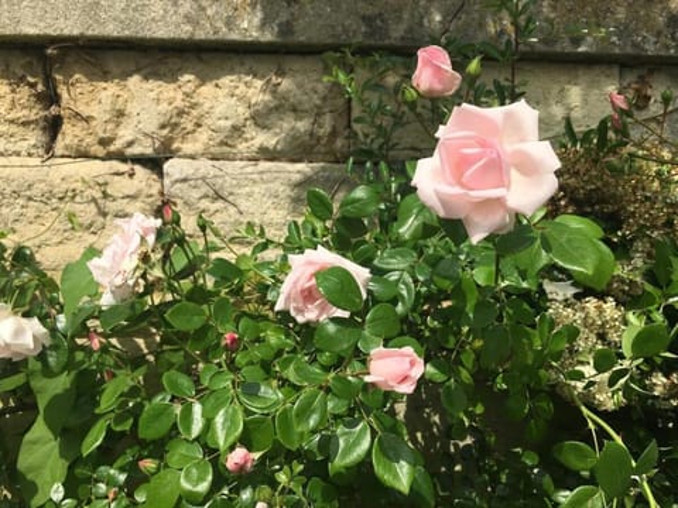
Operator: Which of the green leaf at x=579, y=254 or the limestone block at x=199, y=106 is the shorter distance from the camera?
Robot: the green leaf
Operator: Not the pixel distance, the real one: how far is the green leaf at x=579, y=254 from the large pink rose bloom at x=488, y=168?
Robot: ~105 millimetres
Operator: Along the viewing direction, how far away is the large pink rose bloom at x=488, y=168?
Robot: ~730 millimetres
